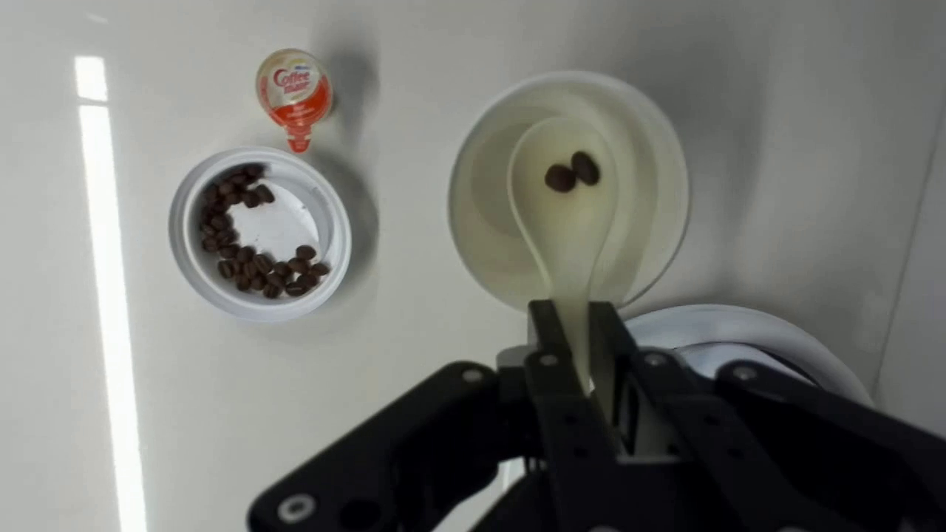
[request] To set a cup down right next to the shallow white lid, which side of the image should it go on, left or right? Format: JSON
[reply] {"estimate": "left"}
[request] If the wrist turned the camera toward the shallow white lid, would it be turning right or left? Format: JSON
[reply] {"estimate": "left"}
